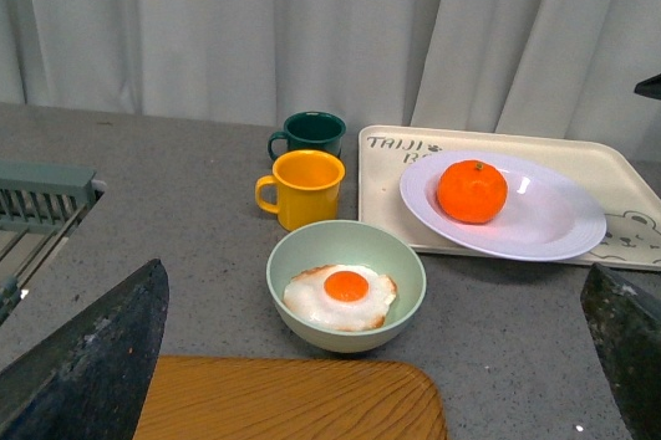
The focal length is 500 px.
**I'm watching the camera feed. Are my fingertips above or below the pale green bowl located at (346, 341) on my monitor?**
above

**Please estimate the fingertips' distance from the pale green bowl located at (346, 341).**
29.0 centimetres

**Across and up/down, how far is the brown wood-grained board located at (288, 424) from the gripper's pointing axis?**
left 3.6 centimetres, down 25.2 centimetres

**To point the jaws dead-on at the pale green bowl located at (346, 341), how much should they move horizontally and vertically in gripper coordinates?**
right 0.6 centimetres, down 22.1 centimetres

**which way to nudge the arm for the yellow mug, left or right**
left

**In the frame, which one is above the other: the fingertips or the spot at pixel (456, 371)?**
the fingertips

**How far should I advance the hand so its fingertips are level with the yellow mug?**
35.8 centimetres

